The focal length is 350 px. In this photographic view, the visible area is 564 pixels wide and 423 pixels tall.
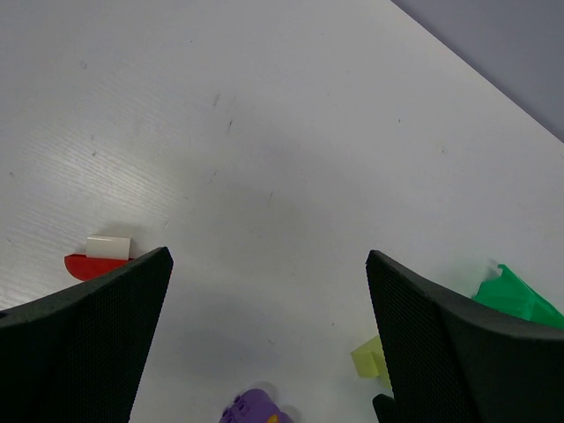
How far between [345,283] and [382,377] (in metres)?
0.122

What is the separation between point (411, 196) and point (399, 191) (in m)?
0.021

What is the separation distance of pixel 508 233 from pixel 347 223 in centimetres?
28.4

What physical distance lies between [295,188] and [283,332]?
15.7 centimetres

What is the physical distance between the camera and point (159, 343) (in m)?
0.323

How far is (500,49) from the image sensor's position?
47.1cm

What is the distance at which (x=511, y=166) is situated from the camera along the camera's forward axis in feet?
1.716

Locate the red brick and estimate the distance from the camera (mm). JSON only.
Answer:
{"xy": [94, 262], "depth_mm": 273}

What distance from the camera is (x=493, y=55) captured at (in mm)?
483

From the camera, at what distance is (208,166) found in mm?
350

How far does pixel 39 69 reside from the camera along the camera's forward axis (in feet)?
0.983

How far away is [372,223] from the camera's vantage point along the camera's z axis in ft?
1.380

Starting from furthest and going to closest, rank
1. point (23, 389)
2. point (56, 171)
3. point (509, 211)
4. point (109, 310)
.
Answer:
point (509, 211), point (56, 171), point (109, 310), point (23, 389)

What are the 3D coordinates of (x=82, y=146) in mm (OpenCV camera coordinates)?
(-179, -60, 309)

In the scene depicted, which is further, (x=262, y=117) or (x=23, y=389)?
(x=262, y=117)

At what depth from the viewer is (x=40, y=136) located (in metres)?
0.297

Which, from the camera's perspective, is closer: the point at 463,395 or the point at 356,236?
the point at 463,395

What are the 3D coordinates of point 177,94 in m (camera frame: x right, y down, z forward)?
(-0.103, -0.119, 0.343)
